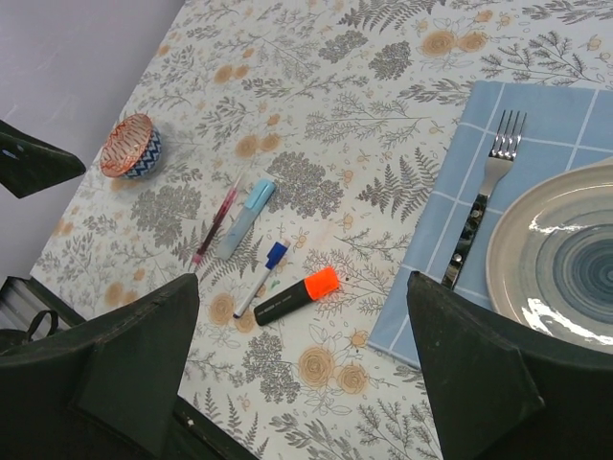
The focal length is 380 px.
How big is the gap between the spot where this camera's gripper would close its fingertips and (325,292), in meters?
0.26

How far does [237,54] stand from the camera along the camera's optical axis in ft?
2.13

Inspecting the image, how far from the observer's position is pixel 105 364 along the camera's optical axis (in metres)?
0.08

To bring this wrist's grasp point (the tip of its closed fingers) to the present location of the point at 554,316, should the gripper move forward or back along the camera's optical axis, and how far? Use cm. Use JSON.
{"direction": "forward", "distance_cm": 15.1}

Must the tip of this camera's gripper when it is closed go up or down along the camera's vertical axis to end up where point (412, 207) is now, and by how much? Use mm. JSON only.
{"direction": "up", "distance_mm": 48}

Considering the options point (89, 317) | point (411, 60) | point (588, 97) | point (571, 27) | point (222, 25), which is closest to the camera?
point (588, 97)

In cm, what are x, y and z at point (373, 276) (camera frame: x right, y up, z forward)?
(6.9, -4.4, 39.5)

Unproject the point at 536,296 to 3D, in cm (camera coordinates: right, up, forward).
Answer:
(19.2, -5.2, 31.1)

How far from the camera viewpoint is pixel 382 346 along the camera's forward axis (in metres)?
0.35

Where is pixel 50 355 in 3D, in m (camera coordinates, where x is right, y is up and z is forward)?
(-0.048, -0.022, 0.069)

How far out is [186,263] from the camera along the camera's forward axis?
1.721ft

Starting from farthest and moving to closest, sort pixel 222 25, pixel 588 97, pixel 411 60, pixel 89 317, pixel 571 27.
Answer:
1. pixel 222 25
2. pixel 89 317
3. pixel 411 60
4. pixel 571 27
5. pixel 588 97

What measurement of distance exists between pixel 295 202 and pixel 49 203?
1.829 feet

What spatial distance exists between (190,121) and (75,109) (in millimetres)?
271

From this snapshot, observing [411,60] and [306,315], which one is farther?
[411,60]

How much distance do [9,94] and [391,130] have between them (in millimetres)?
653

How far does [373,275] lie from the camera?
0.40 m

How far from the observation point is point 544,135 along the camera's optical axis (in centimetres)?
36.1

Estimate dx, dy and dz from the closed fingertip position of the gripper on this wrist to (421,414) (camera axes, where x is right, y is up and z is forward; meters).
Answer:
(0.103, -0.140, 0.180)

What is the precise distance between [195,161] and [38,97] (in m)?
0.35

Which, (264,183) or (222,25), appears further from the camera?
(222,25)

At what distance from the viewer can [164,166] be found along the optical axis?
0.63m

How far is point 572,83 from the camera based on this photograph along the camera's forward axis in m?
0.37

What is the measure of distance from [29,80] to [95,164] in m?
0.17

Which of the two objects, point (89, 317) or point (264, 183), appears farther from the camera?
point (89, 317)

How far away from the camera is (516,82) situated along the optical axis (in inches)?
15.68

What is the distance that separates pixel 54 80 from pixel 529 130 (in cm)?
77.6
